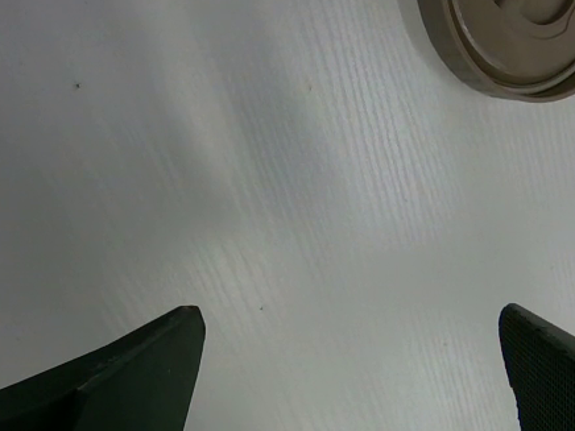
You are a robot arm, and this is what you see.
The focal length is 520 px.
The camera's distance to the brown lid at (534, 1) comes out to 22.9 centimeters.
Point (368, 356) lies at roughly 25.3 centimeters from the camera.
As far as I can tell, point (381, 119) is 22.5 centimeters from the camera.
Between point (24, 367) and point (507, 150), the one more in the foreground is point (24, 367).
